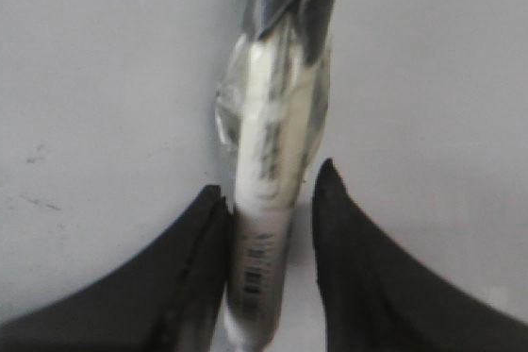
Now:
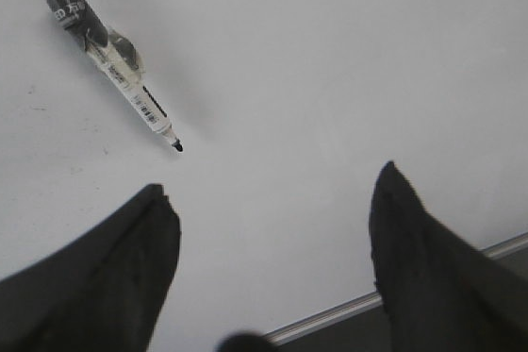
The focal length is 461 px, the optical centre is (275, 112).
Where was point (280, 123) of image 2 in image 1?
out of view
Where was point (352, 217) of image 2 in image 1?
out of view
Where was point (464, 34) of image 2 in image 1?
out of view
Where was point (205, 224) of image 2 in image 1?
out of view
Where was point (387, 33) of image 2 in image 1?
out of view
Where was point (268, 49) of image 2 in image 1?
out of view
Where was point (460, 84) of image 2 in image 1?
out of view
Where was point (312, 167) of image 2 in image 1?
out of view
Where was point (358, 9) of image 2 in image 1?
out of view
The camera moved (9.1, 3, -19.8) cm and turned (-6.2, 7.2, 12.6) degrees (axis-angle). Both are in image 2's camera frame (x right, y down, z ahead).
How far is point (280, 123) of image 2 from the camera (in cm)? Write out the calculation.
Match in image 1: out of view, so can't triangulate
Estimated depth ≈ 37.6 cm
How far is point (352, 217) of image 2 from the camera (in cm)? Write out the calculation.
Match in image 1: out of view, so can't triangulate
Estimated depth ≈ 42.4 cm
